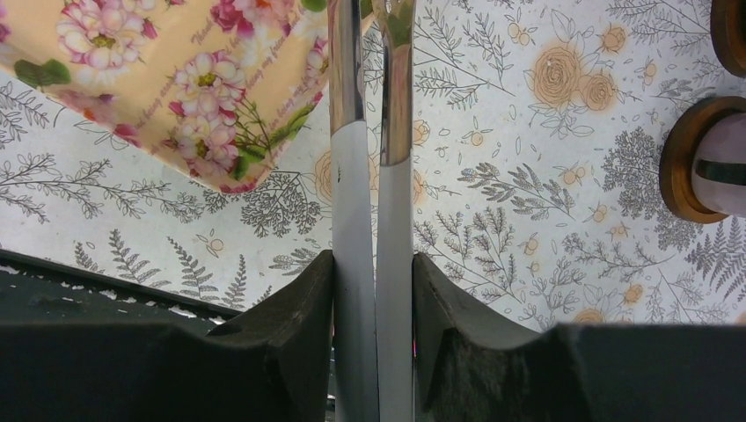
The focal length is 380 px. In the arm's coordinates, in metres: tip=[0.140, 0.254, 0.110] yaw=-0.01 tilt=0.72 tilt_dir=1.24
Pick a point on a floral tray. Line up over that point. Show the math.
Floral tray: at (193, 74)
Spot straight below the gripper: (374, 261)
Gap right in the picture ≈ -0.077 m
Gap up in the picture ≈ 0.084 m
Picture right, in the arm's axes = (cos(yaw), sin(yaw)) = (cos(-0.01), sin(-0.01)) = (1.000, -0.010)
Picture up, in the arm's axes = (-sin(yaw), cos(yaw)) = (0.010, 1.000)
Move = gap right · picture right + gap up · picture up = -0.077 · (1.000, -0.010) + 0.084 · (0.010, 1.000) = (-0.076, 0.085) m
New position = tip + move = (0.140, 0.254) + (-0.076, 0.085) = (0.064, 0.339) m
Length of the move = √((-0.076)² + 0.085²) = 0.114 m
Already lined up (within 0.02 m)? 0.114 ≥ 0.02, so no
